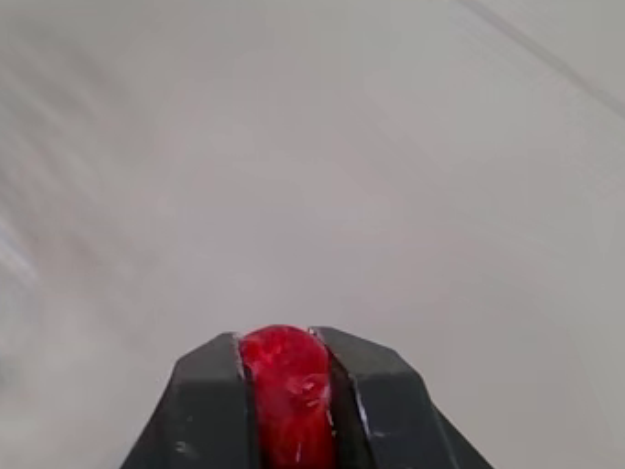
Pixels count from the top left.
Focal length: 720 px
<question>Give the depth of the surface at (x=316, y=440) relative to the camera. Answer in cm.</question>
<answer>7.3 centimeters</answer>
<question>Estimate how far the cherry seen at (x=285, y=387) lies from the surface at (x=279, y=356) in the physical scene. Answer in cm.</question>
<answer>0.4 centimeters</answer>
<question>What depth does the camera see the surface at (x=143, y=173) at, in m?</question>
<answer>0.290 meters</answer>
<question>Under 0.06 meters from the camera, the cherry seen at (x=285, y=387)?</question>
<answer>nope</answer>
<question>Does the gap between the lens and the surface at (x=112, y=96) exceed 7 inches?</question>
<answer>yep</answer>
